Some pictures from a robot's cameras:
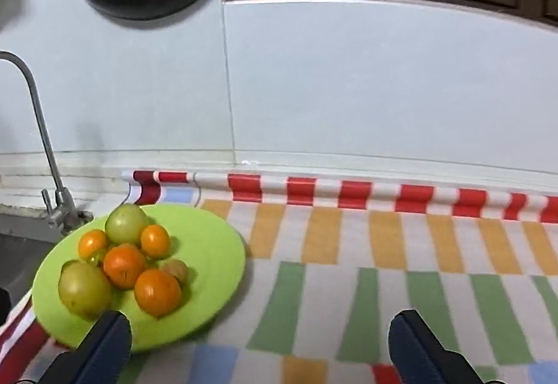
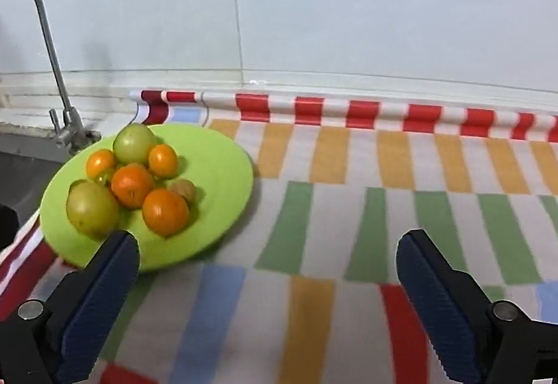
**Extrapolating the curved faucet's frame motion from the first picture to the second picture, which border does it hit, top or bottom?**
top

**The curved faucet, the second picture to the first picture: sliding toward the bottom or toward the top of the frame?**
toward the bottom

